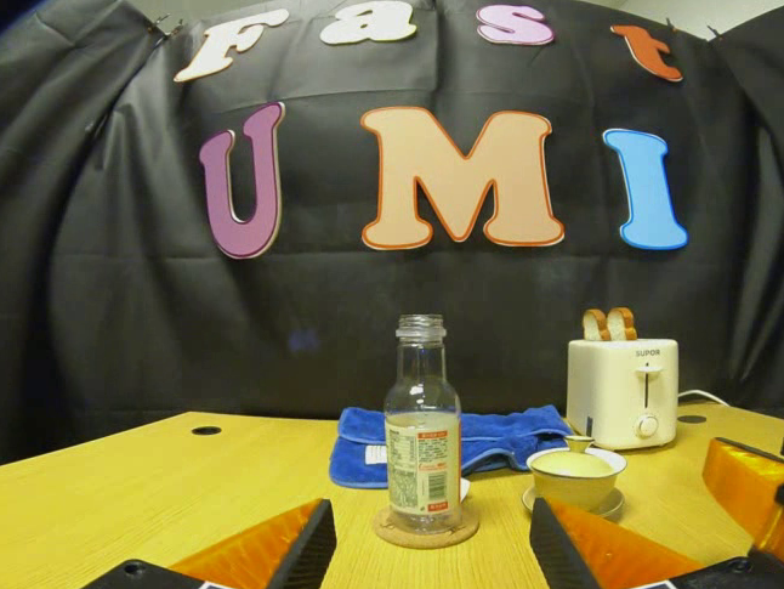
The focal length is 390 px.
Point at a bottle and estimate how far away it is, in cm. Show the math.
Location: (420, 398)
Edge pixels: (386, 424), (459, 422)
Size in the image = √((459 - 386)² + (424 - 422)²) = 73 px
Real size ≈ 5.3 cm
Depth = focal length · real size / size in the image = 390 · 5.3 / 73 = 28.3 cm
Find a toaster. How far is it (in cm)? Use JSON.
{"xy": [620, 407], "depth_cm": 44.0}
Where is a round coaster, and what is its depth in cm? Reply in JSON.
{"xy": [420, 541], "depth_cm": 26.4}
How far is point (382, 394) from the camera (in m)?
0.668
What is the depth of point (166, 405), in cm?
65.9
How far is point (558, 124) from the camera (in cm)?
61.1
